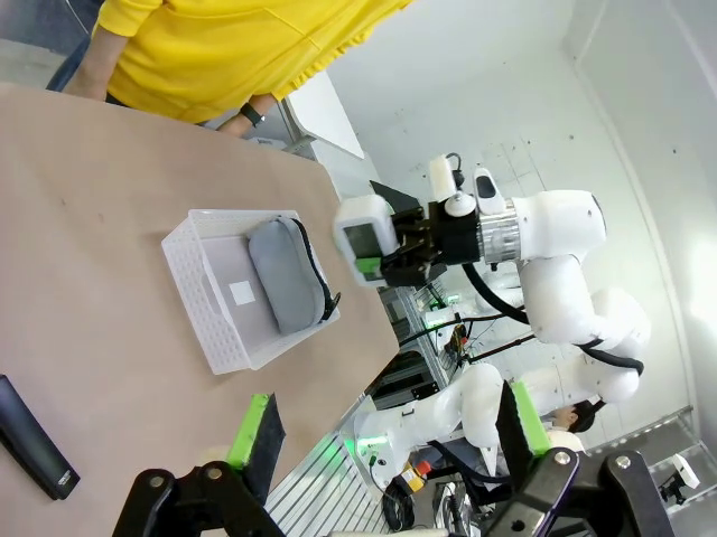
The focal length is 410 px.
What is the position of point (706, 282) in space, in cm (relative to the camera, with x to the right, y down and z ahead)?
(224.0, 4.9, 194.2)

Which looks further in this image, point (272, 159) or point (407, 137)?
point (407, 137)

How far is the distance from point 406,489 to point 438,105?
2.830 m

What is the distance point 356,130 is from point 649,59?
7.461ft

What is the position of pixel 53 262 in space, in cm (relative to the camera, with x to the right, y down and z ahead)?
(-31.9, -1.3, 34.0)

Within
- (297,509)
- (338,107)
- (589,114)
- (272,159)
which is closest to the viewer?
(297,509)

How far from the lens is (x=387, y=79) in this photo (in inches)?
103.08

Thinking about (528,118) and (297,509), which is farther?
(528,118)

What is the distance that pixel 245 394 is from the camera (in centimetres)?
53.8

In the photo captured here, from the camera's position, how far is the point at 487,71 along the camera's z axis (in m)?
2.822

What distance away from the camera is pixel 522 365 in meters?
2.893

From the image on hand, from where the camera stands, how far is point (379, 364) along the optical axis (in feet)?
3.215

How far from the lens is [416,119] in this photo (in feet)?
10.117

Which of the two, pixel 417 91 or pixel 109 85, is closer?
pixel 109 85

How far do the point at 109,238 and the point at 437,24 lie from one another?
2.437 m

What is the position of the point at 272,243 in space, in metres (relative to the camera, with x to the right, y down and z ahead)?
(-0.143, -0.052, 0.660)

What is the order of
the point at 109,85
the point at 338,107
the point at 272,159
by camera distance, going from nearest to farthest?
the point at 109,85
the point at 272,159
the point at 338,107

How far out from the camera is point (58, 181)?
37.1cm

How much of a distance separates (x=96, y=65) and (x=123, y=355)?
17.48 inches

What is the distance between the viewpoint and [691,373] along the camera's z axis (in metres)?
2.254

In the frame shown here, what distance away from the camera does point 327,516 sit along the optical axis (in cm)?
75.9

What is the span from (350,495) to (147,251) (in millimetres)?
713

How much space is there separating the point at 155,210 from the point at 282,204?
1.215 feet
